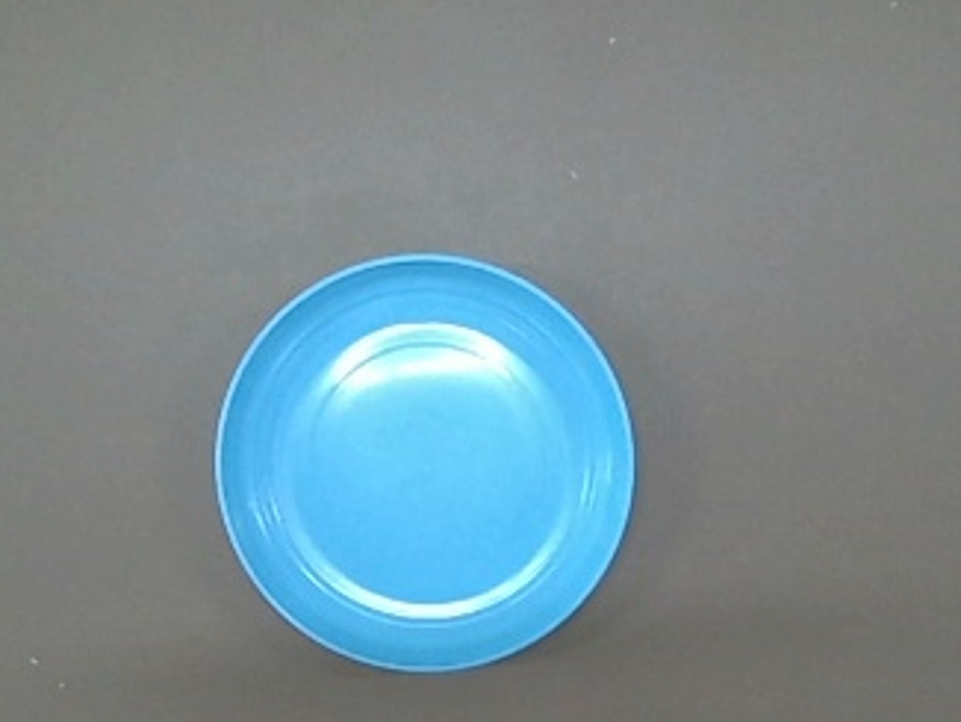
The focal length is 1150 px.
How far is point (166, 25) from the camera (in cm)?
54.1
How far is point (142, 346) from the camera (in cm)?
55.7
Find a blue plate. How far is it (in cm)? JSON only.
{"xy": [423, 437], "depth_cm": 55.4}
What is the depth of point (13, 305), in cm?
55.5
